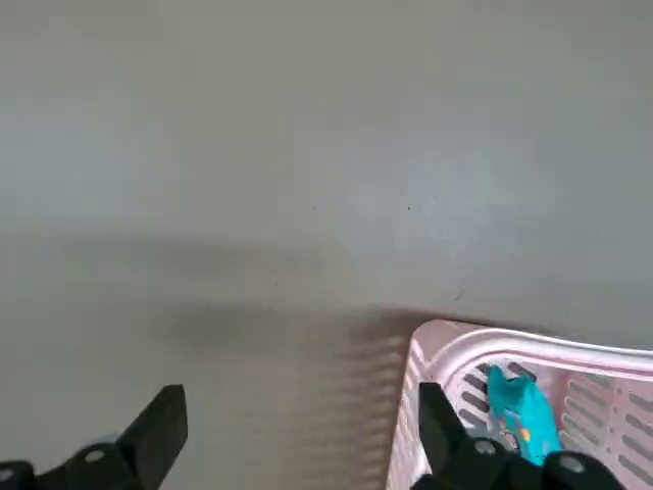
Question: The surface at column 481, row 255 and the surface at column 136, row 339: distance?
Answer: Approximately 35.2 centimetres.

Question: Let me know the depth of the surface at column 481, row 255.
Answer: That's 39.2 centimetres.

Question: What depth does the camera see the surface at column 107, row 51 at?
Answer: Somewhere near 37.7 centimetres.

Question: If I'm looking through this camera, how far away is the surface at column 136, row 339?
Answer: That's 38.9 centimetres.

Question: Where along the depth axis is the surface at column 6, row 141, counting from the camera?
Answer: 37.8 centimetres or so.

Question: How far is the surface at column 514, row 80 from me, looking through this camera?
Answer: Estimated at 38.4 centimetres.

